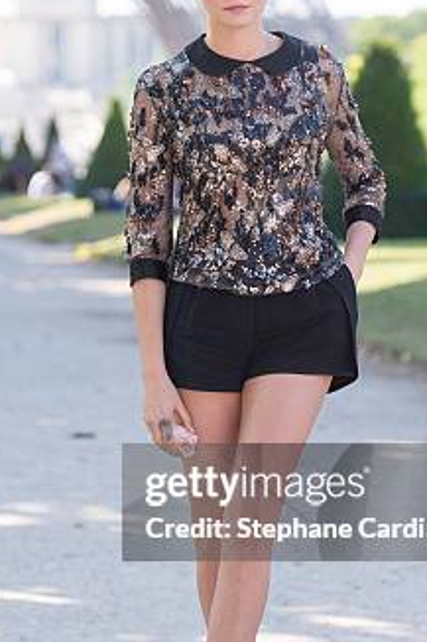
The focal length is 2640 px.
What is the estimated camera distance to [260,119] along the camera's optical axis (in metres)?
4.44

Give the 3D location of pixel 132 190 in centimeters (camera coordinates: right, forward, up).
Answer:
(-14, 456, 23)

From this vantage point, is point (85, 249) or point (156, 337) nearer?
point (156, 337)

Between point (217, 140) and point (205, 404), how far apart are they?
0.44 meters

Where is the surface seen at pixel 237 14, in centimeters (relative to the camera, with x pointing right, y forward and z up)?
(4, 442, 51)

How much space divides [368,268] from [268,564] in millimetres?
15865

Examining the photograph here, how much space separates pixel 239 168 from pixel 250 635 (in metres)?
0.79

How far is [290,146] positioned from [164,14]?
50.6 metres

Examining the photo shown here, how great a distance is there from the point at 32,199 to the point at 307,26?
270 inches

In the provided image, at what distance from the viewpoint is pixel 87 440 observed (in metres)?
10.6

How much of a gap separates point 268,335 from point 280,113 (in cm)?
38

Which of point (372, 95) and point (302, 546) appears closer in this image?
point (302, 546)

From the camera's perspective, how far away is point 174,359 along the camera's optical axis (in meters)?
4.47

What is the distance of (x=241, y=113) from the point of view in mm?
4439

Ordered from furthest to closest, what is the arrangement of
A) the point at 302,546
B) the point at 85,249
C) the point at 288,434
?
the point at 85,249, the point at 302,546, the point at 288,434

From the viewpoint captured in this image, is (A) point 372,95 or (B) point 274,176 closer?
(B) point 274,176

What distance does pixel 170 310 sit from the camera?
451 cm

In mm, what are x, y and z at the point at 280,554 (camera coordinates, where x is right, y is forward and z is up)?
(202, 7998, -705)

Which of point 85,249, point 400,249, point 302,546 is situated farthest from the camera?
point 85,249

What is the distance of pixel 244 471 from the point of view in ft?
14.4

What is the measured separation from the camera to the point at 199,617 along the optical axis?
22.2ft

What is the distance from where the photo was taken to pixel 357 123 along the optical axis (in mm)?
4599

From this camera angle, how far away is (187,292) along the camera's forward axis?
4.48 metres
